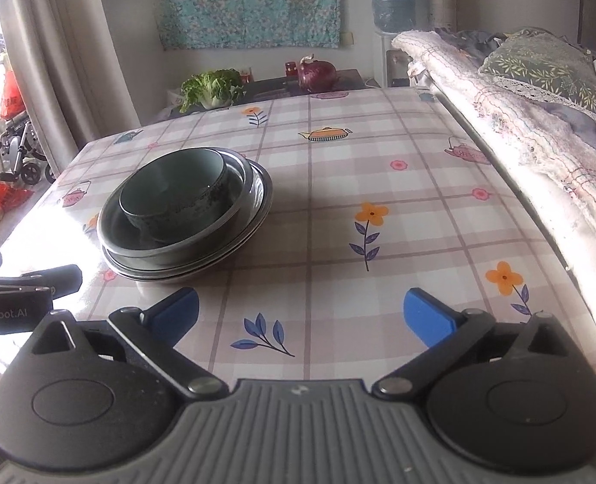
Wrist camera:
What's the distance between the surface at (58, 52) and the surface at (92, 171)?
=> about 130.1 centimeters
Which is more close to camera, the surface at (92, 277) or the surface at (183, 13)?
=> the surface at (92, 277)
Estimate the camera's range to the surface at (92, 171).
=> about 52.4 centimeters
